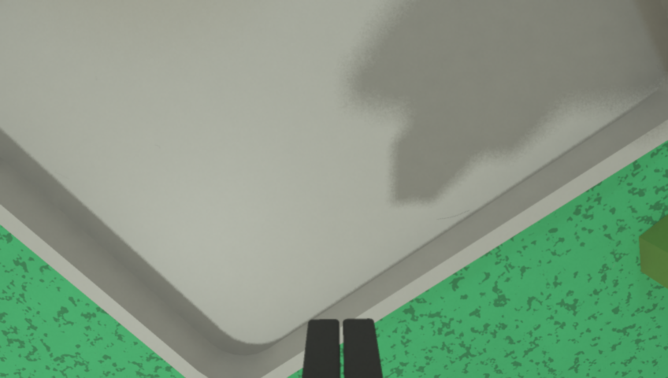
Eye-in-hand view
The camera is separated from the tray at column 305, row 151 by 135 mm.
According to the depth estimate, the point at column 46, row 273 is 156 mm from the camera.
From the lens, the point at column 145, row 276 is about 153 mm away.
